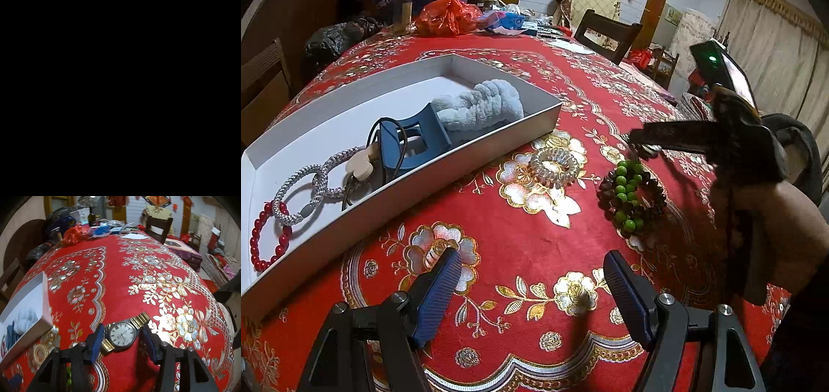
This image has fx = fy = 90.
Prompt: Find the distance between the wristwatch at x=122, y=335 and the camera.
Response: 0.110 meters

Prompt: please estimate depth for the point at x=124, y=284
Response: 0.184 meters

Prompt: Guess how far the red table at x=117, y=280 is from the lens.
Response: 0.193 meters

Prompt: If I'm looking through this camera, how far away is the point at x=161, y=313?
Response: 0.141 meters

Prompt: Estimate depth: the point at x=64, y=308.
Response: 0.154 meters

